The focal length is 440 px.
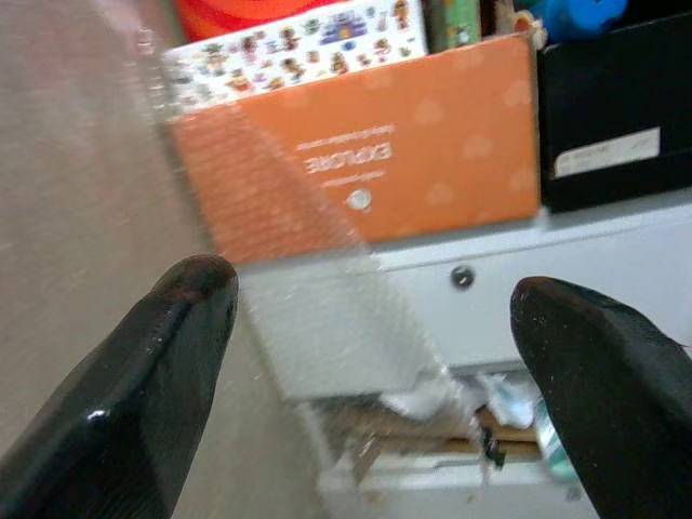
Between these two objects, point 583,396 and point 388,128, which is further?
point 388,128

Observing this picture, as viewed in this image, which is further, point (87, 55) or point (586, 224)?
point (586, 224)

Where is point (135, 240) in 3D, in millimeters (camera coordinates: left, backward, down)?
(142, -294, -13)

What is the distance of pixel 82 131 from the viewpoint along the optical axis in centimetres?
26.5

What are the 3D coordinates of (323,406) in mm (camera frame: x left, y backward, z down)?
(25, -461, 153)

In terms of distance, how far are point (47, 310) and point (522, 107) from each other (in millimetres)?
325

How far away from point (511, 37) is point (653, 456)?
303mm

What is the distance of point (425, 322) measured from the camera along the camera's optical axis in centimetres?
40.3

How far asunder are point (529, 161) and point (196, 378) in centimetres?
31.7

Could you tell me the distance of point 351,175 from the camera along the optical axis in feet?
1.125

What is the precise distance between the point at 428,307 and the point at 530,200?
0.412 feet

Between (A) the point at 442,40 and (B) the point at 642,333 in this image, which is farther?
(A) the point at 442,40

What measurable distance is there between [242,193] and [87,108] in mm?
120

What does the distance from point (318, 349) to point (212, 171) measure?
190 millimetres

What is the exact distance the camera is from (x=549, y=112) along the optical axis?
309 mm

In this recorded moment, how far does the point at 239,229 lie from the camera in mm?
369

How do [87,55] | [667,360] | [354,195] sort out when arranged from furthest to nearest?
[354,195] → [87,55] → [667,360]

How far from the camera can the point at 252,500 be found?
39.3 cm

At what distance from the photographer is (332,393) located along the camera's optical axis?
17.68 inches

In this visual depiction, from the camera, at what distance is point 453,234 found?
369 millimetres

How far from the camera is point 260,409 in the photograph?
422mm

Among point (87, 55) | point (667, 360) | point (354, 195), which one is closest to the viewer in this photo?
point (667, 360)

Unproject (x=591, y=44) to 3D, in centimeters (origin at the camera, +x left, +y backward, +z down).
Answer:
(-16.1, -28.6, -14.2)
